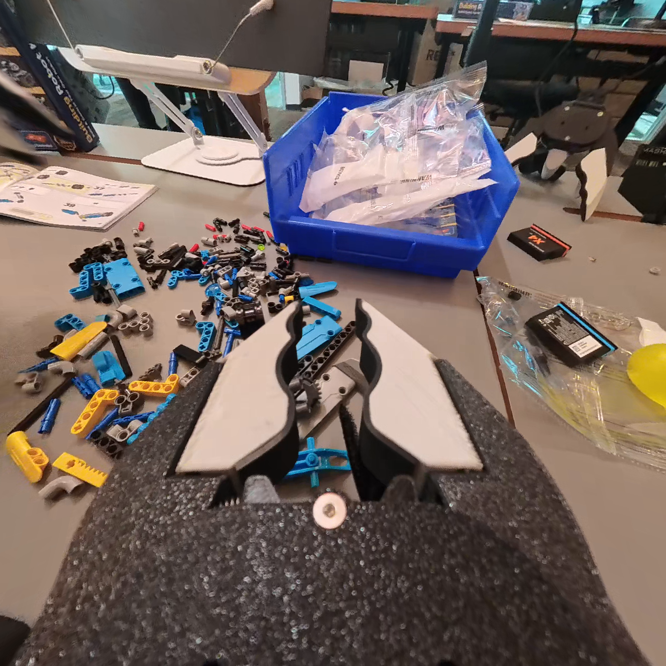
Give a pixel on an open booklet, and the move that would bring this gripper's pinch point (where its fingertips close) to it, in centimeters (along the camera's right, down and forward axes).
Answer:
[72,198], offset (-35.0, -16.6, 22.4)

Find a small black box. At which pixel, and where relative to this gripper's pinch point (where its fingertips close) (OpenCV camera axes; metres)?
(538, 241), offset (0.250, -0.095, 0.185)

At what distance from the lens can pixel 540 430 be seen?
0.648 ft

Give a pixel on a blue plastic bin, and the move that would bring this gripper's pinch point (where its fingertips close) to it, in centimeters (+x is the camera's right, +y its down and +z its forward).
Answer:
(378, 245), offset (4.5, -6.9, 11.7)

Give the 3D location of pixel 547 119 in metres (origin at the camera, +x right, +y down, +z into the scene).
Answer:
(0.307, -0.306, 0.401)

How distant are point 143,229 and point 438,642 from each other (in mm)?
428

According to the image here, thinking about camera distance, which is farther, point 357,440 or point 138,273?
point 138,273

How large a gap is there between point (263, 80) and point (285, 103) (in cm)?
377.6

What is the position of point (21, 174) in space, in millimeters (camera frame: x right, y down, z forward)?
(-450, -228, 403)

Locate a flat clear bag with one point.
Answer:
[576, 360]

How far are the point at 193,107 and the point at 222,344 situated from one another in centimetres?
274.9

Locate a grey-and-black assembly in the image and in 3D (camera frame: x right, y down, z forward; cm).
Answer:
(326, 387), at (-0.5, 4.0, 20.5)

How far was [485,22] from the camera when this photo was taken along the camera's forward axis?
1.303ft

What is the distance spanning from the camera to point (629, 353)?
0.799 feet

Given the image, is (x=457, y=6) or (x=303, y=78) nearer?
(x=457, y=6)

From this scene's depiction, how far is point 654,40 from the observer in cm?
108.7

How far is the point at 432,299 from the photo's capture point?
28.0cm

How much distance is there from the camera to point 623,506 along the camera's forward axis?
168 mm

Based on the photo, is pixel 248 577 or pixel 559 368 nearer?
pixel 248 577

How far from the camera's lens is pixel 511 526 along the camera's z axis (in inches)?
2.08

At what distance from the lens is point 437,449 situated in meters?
0.067

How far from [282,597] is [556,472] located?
210 mm
